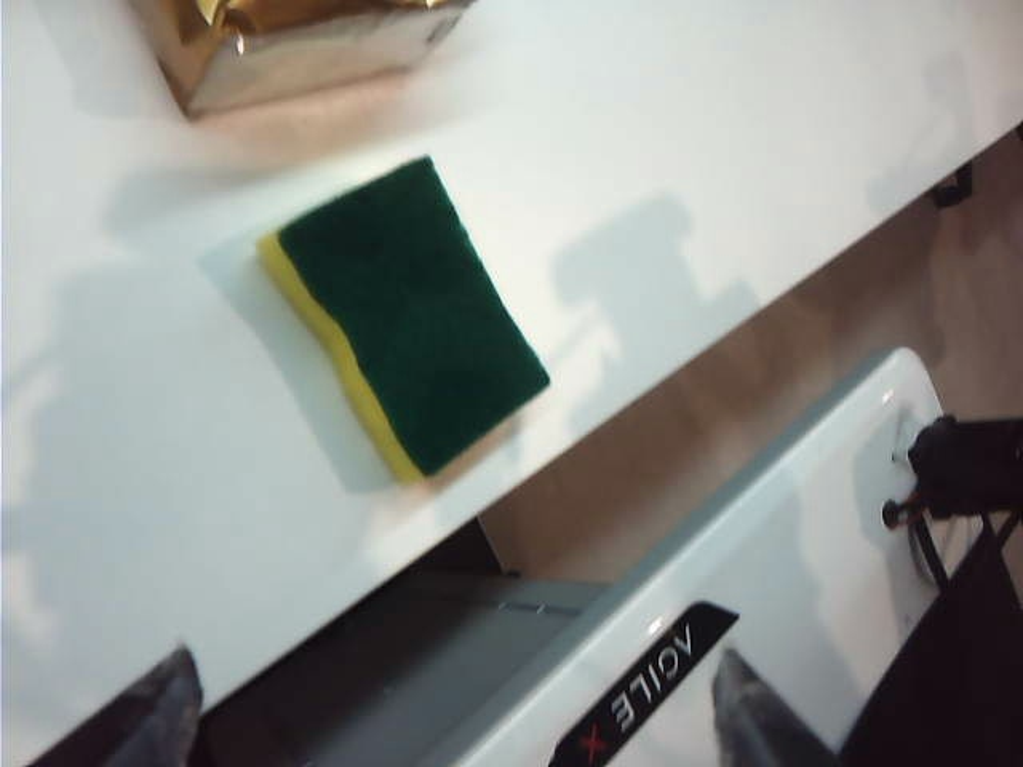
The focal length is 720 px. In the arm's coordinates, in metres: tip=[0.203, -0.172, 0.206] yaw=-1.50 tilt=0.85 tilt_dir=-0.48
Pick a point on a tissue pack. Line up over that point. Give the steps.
Tissue pack: at (296, 48)
Going straight down, the gripper lands at: (214, 575)
Error right in the picture ≈ -0.001 m
Error up in the picture ≈ 0.169 m
Picture right, in the arm's axes = (cos(yaw), sin(yaw)) = (cos(-1.50), sin(-1.50)) = (0.071, -0.997)
Picture up, in the arm's axes = (-sin(yaw), cos(yaw)) = (0.997, 0.071)
Move = error right * picture right + error up * picture up = -0.001 * (0.071, -0.997) + 0.169 * (0.997, 0.071) = (0.168, 0.013) m
Goal = tip + move = (0.203, -0.172) + (0.168, 0.013) = (0.371, -0.159) m
Length of the move = sqrt(0.168^2 + 0.013^2) = 0.169 m
Lined up to begin with (within 0.02 m)? 0.169 >= 0.02, so no
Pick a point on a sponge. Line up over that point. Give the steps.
Sponge: at (406, 312)
Going straight down, the gripper lands at: (214, 575)
Error right in the picture ≈ 0.051 m
Error up in the picture ≈ 0.095 m
Picture right, in the arm's axes = (cos(yaw), sin(yaw)) = (cos(-1.50), sin(-1.50)) = (0.071, -0.997)
Picture up, in the arm's axes = (-sin(yaw), cos(yaw)) = (0.997, 0.071)
Move = error right * picture right + error up * picture up = 0.051 * (0.071, -0.997) + 0.095 * (0.997, 0.071) = (0.098, -0.044) m
Goal = tip + move = (0.203, -0.172) + (0.098, -0.044) = (0.301, -0.216) m
Length of the move = sqrt(0.098^2 + (-0.044)^2) = 0.107 m
Lined up to begin with (within 0.02 m)? 0.107 >= 0.02, so no
